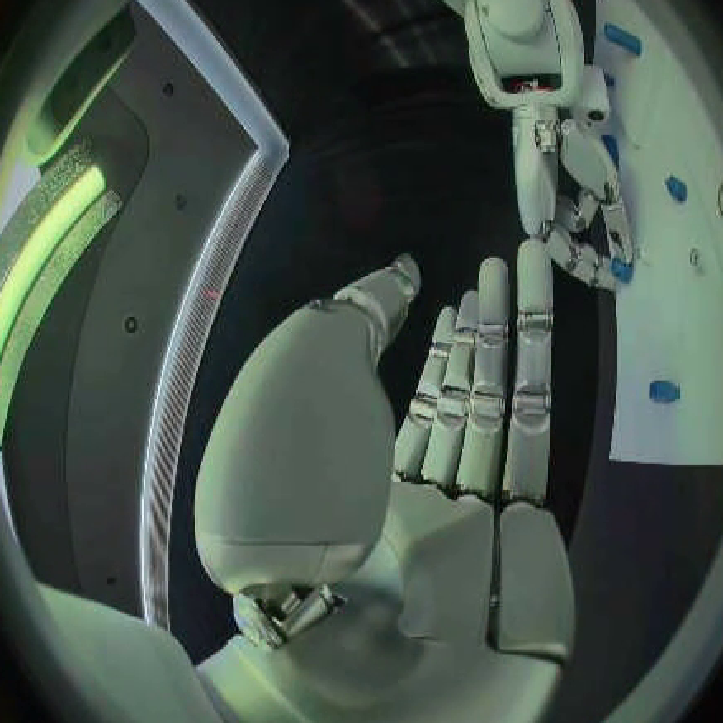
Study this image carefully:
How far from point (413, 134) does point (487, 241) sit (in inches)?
23.36

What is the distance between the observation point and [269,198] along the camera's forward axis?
1.189m

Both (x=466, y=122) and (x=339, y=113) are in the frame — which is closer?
(x=466, y=122)

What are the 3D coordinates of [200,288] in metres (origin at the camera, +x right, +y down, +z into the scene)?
(-0.982, -0.344, 1.128)

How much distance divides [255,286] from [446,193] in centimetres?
94.0

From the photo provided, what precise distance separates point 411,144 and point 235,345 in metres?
1.129

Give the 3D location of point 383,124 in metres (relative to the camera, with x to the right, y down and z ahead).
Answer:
(0.101, -0.975, 0.890)

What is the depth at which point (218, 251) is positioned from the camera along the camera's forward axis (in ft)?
3.805

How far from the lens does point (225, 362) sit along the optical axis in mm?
1028

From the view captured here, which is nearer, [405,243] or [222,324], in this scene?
[405,243]

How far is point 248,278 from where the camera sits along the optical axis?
1.089 meters

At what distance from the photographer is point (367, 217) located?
807mm

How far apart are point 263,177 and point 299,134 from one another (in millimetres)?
364

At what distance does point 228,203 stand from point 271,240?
51.9 cm

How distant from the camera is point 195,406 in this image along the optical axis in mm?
1092

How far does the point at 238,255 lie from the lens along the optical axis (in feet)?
3.977

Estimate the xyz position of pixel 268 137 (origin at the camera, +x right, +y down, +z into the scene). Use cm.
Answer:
(-67.6, -123.8, 117.7)

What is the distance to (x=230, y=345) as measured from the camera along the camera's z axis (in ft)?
3.428

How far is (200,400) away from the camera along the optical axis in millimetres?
1076

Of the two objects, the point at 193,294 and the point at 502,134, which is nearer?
the point at 502,134

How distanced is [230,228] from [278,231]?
0.427 metres
